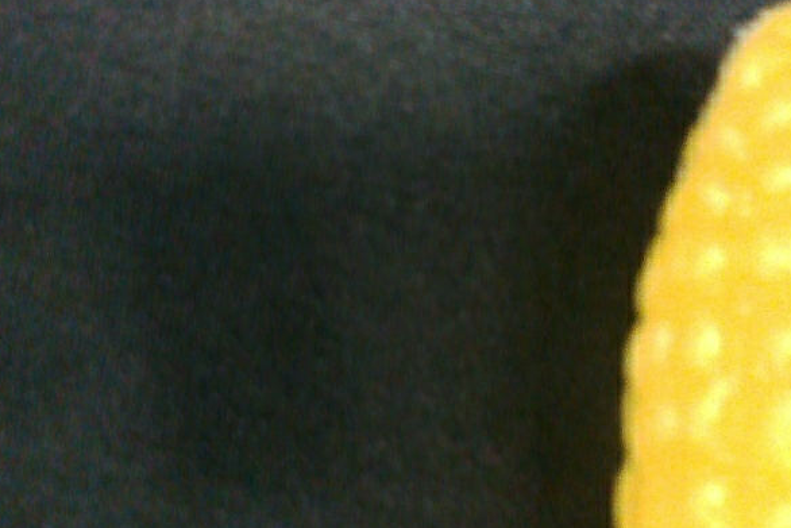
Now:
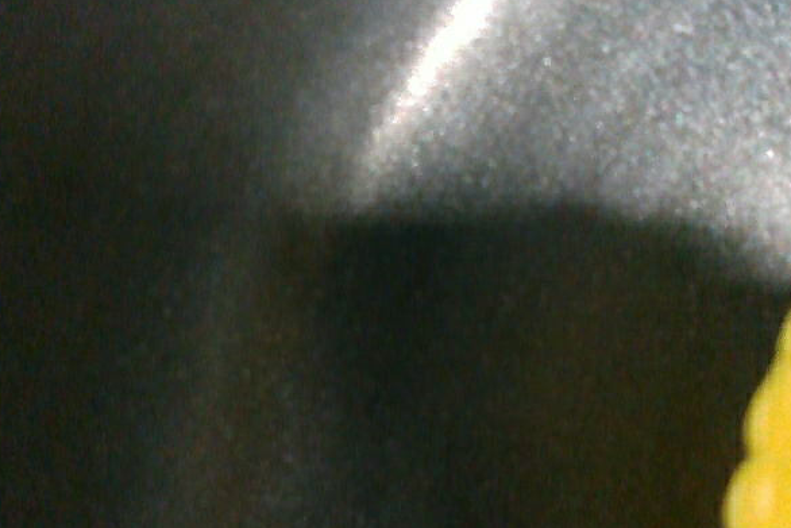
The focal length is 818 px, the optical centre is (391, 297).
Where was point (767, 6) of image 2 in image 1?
out of view
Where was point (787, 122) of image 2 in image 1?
out of view
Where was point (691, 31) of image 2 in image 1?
out of view
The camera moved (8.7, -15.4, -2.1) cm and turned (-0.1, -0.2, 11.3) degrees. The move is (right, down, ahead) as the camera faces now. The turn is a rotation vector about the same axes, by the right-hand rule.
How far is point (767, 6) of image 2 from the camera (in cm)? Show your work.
Same point in image 1: out of view, so can't triangulate
Depth ≈ 8.0 cm
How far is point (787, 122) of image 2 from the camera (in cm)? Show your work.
Same point in image 1: out of view, so can't triangulate
Depth ≈ 8.1 cm
